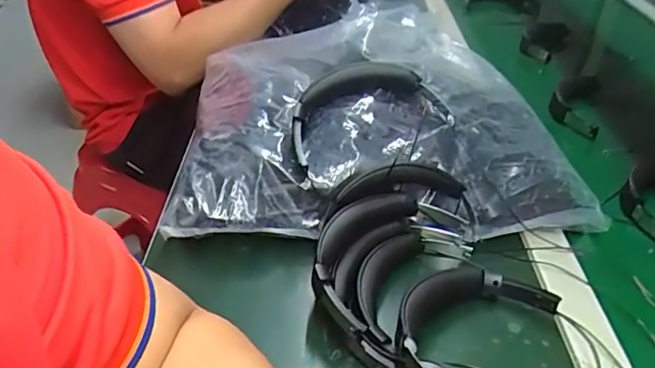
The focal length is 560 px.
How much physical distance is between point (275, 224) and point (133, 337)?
24.0 centimetres

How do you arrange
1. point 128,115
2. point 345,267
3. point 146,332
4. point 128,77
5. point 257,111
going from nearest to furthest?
point 146,332
point 345,267
point 257,111
point 128,77
point 128,115

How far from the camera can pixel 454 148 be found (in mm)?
524

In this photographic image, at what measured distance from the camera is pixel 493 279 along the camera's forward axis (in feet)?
1.505

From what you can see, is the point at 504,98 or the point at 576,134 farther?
the point at 576,134

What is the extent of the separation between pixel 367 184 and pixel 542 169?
183 mm

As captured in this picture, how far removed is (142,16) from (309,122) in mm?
385

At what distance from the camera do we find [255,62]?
0.639 meters

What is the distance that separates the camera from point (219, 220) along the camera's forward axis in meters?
0.477

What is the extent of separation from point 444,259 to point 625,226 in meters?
0.212

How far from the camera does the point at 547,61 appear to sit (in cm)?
93.1

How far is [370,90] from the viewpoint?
542mm

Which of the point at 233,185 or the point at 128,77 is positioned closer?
the point at 233,185

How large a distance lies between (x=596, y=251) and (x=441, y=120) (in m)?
0.201

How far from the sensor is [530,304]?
0.452 m

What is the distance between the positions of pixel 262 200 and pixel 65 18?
53.6 cm

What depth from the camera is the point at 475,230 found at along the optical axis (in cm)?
51.6

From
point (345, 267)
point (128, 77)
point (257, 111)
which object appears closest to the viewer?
point (345, 267)

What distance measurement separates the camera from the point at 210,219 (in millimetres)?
475

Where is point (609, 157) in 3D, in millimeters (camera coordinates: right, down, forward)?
(346, -32, 687)

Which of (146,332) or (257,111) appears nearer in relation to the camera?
(146,332)

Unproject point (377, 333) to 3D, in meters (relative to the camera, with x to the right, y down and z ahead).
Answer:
(0.036, 0.108, 0.405)

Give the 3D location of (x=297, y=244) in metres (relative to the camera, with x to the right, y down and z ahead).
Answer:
(-0.027, 0.054, 0.498)
